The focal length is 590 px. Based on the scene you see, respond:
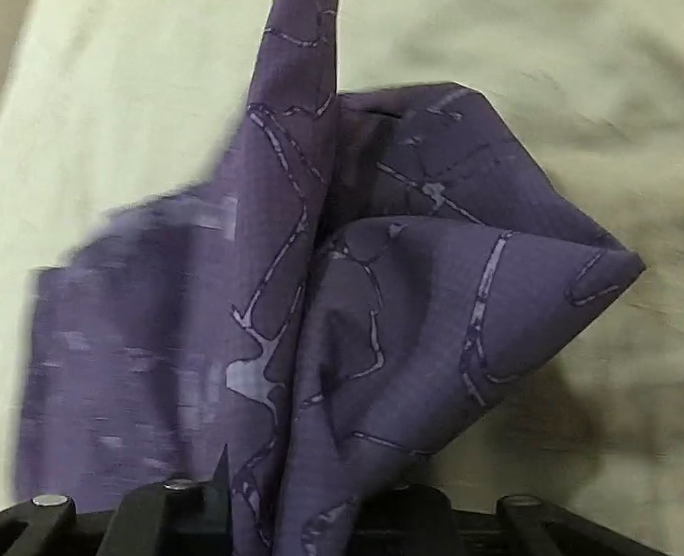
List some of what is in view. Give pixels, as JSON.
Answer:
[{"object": "garment", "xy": [315, 295]}]

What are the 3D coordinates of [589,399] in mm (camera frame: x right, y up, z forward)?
(74, -34, 162)

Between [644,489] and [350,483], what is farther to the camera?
[644,489]

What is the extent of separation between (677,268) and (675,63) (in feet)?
0.226

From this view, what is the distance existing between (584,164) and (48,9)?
1023 millimetres

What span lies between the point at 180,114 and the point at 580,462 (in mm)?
354

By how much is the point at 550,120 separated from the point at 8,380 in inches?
23.27

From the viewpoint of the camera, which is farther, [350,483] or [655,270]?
[655,270]

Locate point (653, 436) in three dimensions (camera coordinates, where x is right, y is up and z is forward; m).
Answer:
(0.089, -0.042, 0.146)

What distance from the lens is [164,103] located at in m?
0.430

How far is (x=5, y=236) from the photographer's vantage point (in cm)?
68.1

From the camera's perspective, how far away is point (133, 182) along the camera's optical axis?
1.430ft

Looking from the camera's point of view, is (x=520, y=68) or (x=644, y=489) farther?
(x=520, y=68)

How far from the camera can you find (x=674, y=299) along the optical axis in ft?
0.497

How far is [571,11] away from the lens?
20.5 centimetres

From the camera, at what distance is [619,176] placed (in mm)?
173

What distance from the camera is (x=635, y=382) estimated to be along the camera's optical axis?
0.504ft

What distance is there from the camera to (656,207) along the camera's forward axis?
16.1 cm
